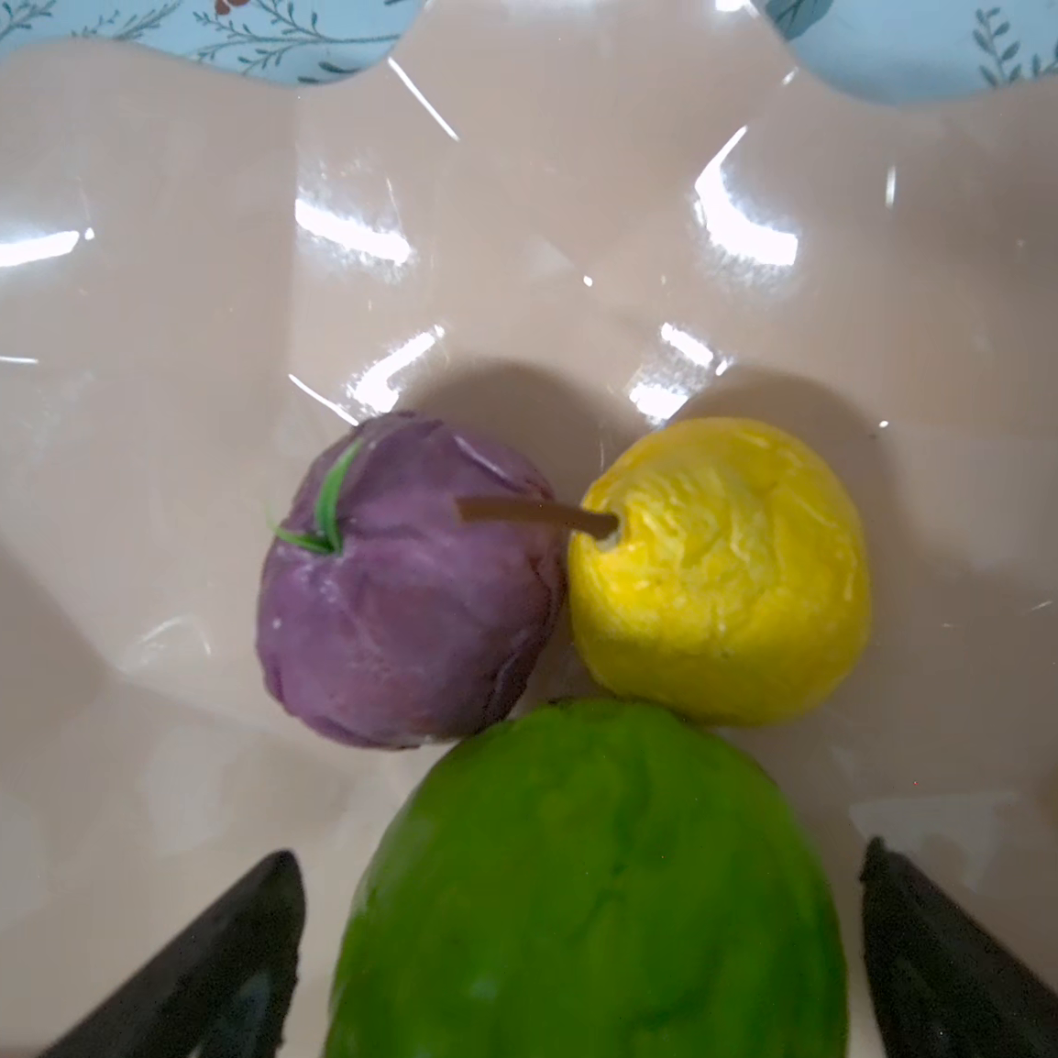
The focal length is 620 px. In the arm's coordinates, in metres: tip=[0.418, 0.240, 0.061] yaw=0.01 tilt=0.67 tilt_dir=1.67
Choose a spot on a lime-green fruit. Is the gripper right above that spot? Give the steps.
Lime-green fruit: pixel (596, 906)
Going straight down, the gripper lands at: (579, 888)
Error right in the picture ≈ 0.004 m
Error up in the picture ≈ 0.006 m (measured parallel to the ground, though from here the point appears below the landing spot)
Picture right, in the arm's axes = (cos(yaw), sin(yaw)) = (cos(0.01), sin(0.01)) = (1.000, 0.010)
Picture up, in the arm's axes = (-sin(yaw), cos(yaw)) = (-0.010, 1.000)
Move = error right × picture right + error up × picture up = 0.004 × (1.000, 0.010) + 0.006 × (-0.010, 1.000) = (0.004, 0.006) m
Target = tip + move = (0.418, 0.240) + (0.004, 0.006) = (0.422, 0.246) m
Distance to move = √(0.004² + 0.006²) = 0.007 m
Lined up (within 0.02 m)? 0.007 < 0.02, so yes
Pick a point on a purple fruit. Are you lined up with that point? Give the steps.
Purple fruit: pixel (405, 580)
Going straight down, the gripper lands at: (579, 888)
Error right in the picture ≈ -0.025 m
Error up in the picture ≈ 0.043 m
Picture right, in the arm's axes = (cos(yaw), sin(yaw)) = (cos(0.01), sin(0.01)) = (1.000, 0.010)
Picture up, in the arm's axes = (-sin(yaw), cos(yaw)) = (-0.010, 1.000)
Move = error right × picture right + error up × picture up = -0.025 × (1.000, 0.010) + 0.043 × (-0.010, 1.000) = (-0.025, 0.043) m
Target = tip + move = (0.418, 0.240) + (-0.025, 0.043) = (0.393, 0.283) m
Distance to move = √((-0.025)² + 0.043²) = 0.050 m
Lined up (within 0.02 m)? 0.050 ≥ 0.02, so no
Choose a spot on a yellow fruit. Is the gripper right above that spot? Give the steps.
Yellow fruit: pixel (724, 571)
Going straight down, the gripper lands at: (579, 888)
Error right in the picture ≈ 0.021 m
Error up in the picture ≈ 0.043 m
Picture right, in the arm's axes = (cos(yaw), sin(yaw)) = (cos(0.01), sin(0.01)) = (1.000, 0.010)
Picture up, in the arm's axes = (-sin(yaw), cos(yaw)) = (-0.010, 1.000)
Move = error right × picture right + error up × picture up = 0.021 × (1.000, 0.010) + 0.043 × (-0.010, 1.000) = (0.021, 0.043) m
Target = tip + move = (0.418, 0.240) + (0.021, 0.043) = (0.439, 0.283) m
Distance to move = √(0.021² + 0.043²) = 0.048 m
Lined up (within 0.02 m)? 0.048 ≥ 0.02, so no
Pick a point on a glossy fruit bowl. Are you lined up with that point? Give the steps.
Glossy fruit bowl: pixel (596, 239)
Going straight down, the gripper lands at: (579, 888)
Error right in the picture ≈ 0.003 m
Error up in the picture ≈ 0.110 m
Picture right, in the arm's axes = (cos(yaw), sin(yaw)) = (cos(0.01), sin(0.01)) = (1.000, 0.010)
Picture up, in the arm's axes = (-sin(yaw), cos(yaw)) = (-0.010, 1.000)
Move = error right × picture right + error up × picture up = 0.003 × (1.000, 0.010) + 0.110 × (-0.010, 1.000) = (0.002, 0.110) m
Target = tip + move = (0.418, 0.240) + (0.002, 0.110) = (0.420, 0.350) m
Distance to move = √(0.002² + 0.110²) = 0.110 m
Lined up (within 0.02 m)? 0.110 ≥ 0.02, so no
